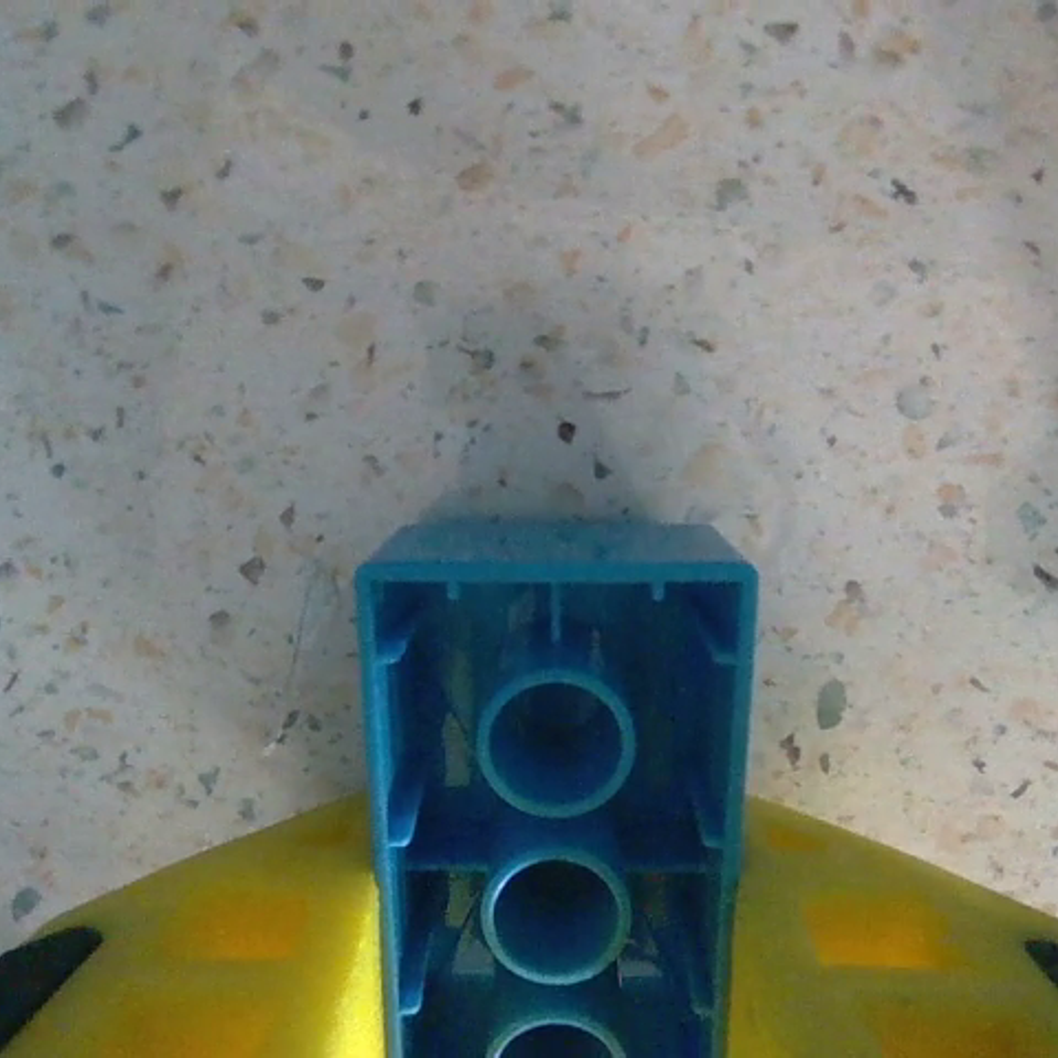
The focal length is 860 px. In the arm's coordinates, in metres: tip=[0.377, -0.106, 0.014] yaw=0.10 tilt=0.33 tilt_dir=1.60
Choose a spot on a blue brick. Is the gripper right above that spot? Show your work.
Blue brick: at (554, 706)
Spot straight below the gripper: (558, 843)
Gap right in the picture ≈ 0.000 m
Gap up in the picture ≈ 0.016 m
Picture right, in the arm's axes = (cos(yaw), sin(yaw)) = (cos(0.10), sin(0.10)) = (0.995, 0.100)
Picture up, in the arm's axes = (-sin(yaw), cos(yaw)) = (-0.100, 0.995)
Move = gap right × picture right + gap up × picture up = 0.000 × (0.995, 0.100) + 0.016 × (-0.100, 0.995) = (-0.002, 0.016) m
Target = tip + move = (0.377, -0.106) + (-0.002, 0.016) = (0.375, -0.090) m
Length of the move = √((-0.002)² + 0.016²) = 0.016 m
Lined up (within 0.02 m)? 0.016 < 0.02, so yes
